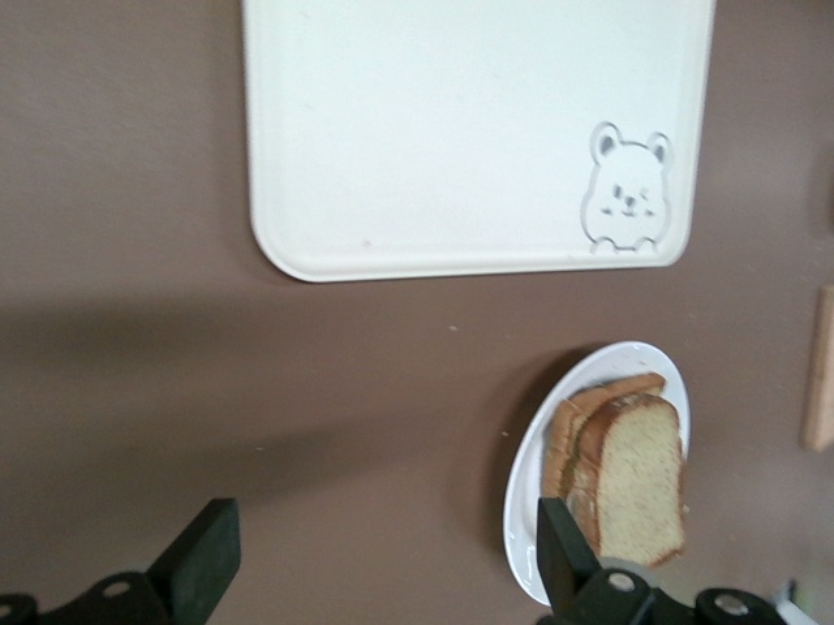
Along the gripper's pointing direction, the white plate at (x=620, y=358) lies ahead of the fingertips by 9 inches.
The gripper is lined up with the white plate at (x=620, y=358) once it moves 6 inches right and 0 inches up.
